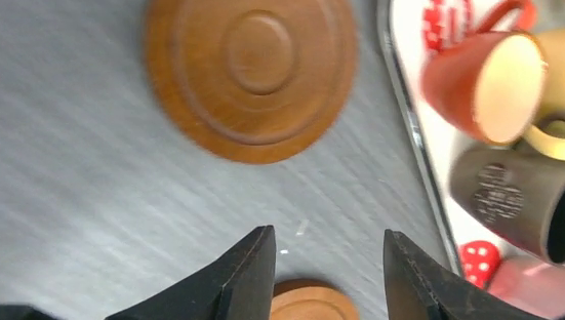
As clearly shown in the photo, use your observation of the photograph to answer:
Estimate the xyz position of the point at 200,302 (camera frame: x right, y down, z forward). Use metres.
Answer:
(-0.015, 0.026, 0.083)

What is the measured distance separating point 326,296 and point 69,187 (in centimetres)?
16.1

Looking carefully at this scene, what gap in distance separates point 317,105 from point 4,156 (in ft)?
0.465

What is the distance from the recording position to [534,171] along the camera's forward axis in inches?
9.80

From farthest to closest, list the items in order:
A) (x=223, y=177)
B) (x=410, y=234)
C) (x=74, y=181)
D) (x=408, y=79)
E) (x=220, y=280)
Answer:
(x=410, y=234), (x=408, y=79), (x=223, y=177), (x=74, y=181), (x=220, y=280)

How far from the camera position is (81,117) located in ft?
0.654

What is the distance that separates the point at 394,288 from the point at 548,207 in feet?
0.559

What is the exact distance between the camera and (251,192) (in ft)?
0.805

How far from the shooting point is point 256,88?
0.225 meters

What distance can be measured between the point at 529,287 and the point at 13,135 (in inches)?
14.01

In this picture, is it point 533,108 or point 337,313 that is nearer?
point 533,108

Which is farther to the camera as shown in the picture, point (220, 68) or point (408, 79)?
point (408, 79)

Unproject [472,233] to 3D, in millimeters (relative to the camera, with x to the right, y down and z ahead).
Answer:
(155, 60, 343)

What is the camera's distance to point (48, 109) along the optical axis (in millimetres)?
193

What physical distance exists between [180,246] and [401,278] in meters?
0.157

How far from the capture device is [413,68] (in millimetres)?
268

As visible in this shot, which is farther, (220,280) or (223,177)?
(223,177)

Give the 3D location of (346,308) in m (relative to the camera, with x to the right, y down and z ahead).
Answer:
(0.043, 0.100, 0.290)

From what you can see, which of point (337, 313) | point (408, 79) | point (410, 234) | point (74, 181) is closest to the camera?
point (74, 181)

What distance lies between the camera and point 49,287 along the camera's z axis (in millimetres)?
210

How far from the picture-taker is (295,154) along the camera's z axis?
239mm

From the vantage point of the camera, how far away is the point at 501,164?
0.889 feet

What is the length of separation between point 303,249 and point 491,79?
147 mm
